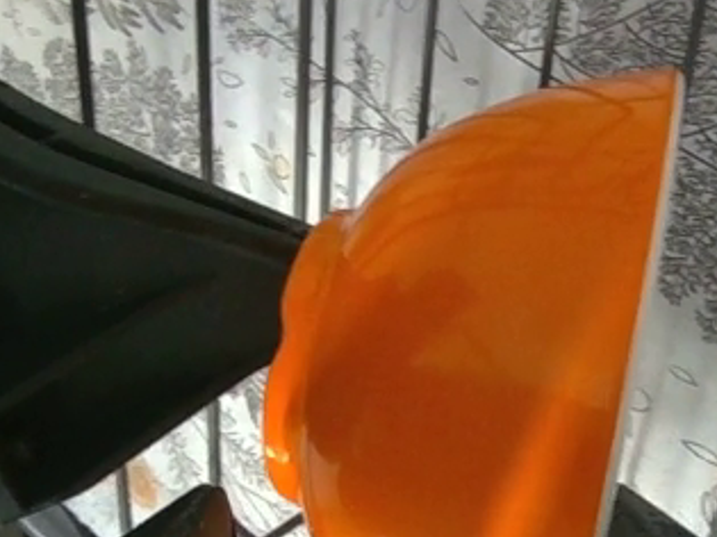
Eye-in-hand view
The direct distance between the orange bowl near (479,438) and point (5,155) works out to 3 in.
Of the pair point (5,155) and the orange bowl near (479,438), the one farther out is point (5,155).
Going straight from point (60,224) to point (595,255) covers 3 in.
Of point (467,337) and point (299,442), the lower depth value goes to point (467,337).
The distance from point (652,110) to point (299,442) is 3 in.
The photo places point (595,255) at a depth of 5 in.
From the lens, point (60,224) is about 6 in away.
